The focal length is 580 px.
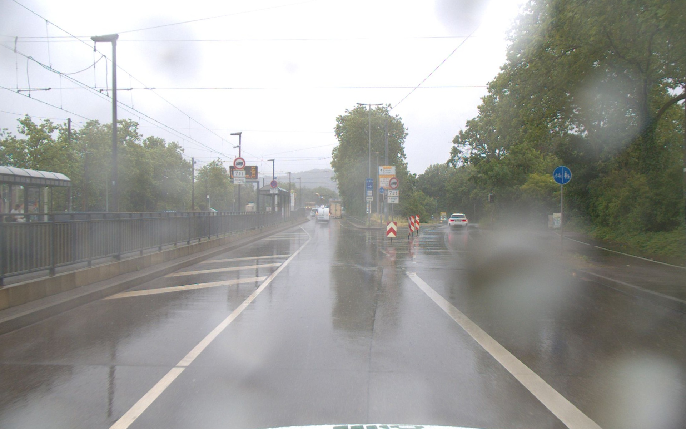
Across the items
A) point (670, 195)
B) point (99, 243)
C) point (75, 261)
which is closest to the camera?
point (75, 261)

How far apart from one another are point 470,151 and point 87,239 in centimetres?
5793

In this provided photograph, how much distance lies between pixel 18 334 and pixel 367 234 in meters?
22.7

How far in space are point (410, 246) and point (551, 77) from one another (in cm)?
1216

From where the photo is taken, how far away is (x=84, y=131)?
2728 inches

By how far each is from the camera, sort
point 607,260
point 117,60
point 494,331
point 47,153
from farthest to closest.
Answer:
1. point 47,153
2. point 607,260
3. point 117,60
4. point 494,331

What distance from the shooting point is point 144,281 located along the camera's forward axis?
11.9 meters

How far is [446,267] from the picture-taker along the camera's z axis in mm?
29020

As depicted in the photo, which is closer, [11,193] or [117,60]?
[117,60]

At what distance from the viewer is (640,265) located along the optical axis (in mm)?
15441

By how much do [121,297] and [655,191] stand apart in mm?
20610

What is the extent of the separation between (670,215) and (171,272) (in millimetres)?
18686

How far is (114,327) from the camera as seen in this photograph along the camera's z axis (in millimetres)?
11989

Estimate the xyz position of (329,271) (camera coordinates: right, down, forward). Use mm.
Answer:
(-955, 2904, 29201)

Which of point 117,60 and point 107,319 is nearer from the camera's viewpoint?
point 107,319

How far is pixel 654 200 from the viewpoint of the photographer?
75.9ft

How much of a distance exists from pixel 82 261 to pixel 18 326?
3.17 metres

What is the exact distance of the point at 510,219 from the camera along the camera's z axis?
5534 cm

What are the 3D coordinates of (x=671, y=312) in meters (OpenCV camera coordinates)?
(5.27, 1.58, 9.40)

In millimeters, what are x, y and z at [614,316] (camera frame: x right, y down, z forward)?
(4139, 1562, 8982)

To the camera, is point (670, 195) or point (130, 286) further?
point (670, 195)

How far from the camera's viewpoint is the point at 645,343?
23.0 ft

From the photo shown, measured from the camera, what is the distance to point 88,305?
898 centimetres
